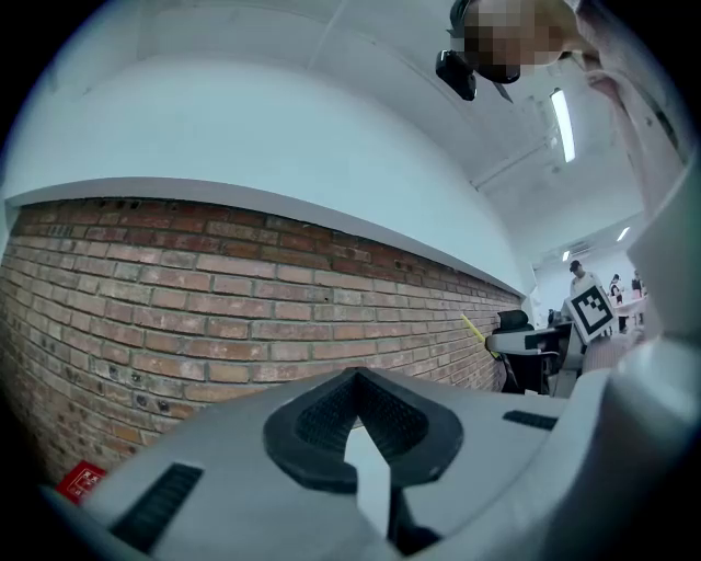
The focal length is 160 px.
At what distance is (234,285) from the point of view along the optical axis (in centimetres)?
40.4

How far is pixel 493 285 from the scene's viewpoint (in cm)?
139.6

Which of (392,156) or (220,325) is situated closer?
(220,325)

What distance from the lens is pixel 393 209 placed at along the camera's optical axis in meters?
0.60

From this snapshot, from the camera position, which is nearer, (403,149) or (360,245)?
(360,245)

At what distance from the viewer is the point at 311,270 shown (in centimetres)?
52.7

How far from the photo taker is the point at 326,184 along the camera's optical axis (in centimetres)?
47.4

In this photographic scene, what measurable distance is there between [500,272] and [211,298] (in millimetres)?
1963

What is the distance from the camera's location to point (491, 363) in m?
1.01

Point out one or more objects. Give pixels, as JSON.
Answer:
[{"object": "knife", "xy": [472, 328]}]

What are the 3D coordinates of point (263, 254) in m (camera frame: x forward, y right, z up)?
(0.464, -0.269, 0.084)

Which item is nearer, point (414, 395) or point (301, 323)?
point (414, 395)

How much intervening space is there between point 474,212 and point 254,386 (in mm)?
1940

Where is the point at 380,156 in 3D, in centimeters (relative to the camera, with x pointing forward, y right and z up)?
(69.7, 14.4, 62.8)

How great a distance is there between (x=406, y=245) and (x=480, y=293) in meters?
0.97

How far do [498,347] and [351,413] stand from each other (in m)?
0.22

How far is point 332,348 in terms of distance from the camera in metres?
0.49

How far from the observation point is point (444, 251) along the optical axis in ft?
2.36
